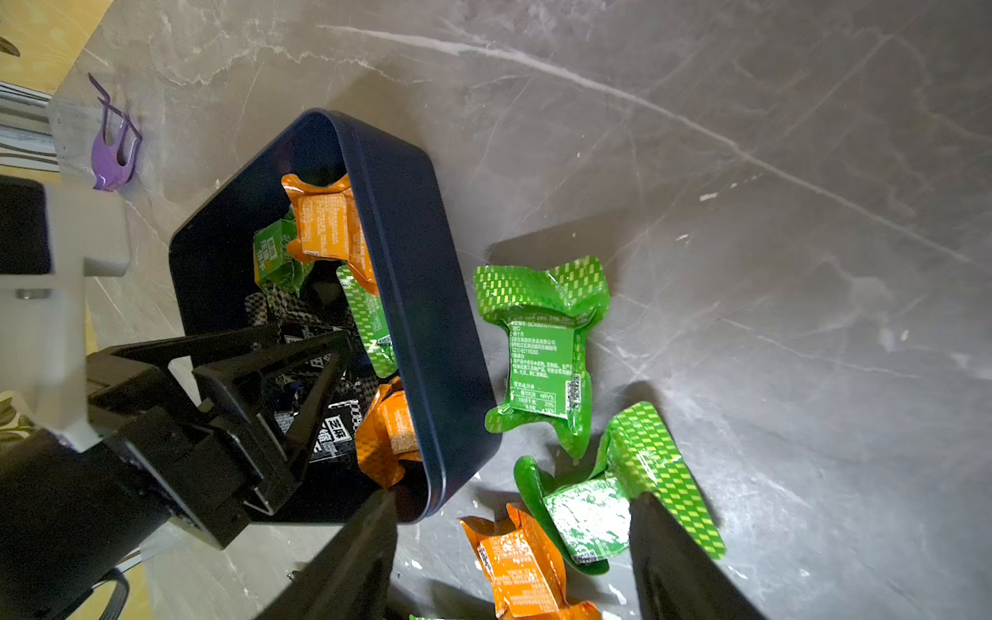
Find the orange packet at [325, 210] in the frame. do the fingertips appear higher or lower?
Lower
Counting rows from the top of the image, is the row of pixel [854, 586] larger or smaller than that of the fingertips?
Larger
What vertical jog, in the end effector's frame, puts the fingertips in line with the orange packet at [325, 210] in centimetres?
4.9 centimetres up
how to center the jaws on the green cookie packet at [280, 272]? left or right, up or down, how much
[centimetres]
14.9 centimetres left, 0.7 centimetres up
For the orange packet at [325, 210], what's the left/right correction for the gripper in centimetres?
10.1 centimetres left
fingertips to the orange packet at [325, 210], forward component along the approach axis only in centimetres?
Around 13.3 centimetres
